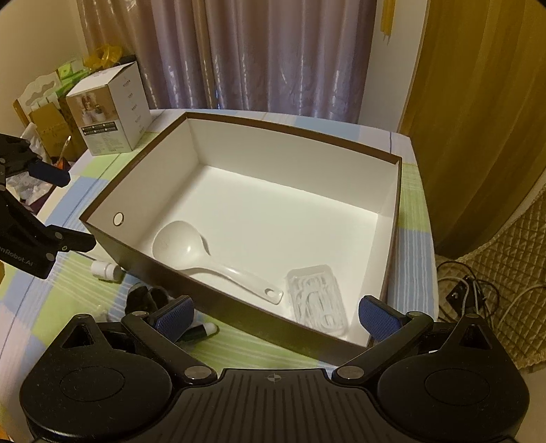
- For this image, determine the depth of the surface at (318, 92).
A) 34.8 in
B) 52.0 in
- B
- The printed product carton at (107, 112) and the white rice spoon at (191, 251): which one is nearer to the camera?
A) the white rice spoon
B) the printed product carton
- A
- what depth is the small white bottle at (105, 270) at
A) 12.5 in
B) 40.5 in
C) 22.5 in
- A
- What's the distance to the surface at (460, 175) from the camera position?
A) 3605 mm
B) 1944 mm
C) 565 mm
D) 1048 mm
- C
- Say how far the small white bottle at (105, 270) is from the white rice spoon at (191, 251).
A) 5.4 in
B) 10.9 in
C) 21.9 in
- A
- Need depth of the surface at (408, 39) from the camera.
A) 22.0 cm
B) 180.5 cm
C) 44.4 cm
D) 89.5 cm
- C
